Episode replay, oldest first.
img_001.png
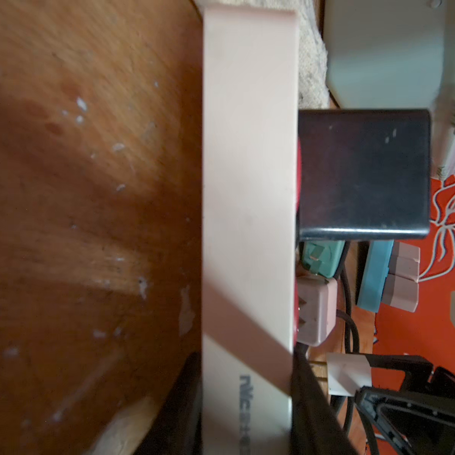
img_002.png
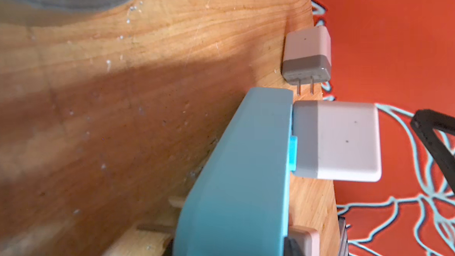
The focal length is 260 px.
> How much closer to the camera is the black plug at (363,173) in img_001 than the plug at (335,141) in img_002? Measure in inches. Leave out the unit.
2.6
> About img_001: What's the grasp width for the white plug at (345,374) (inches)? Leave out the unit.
1.5
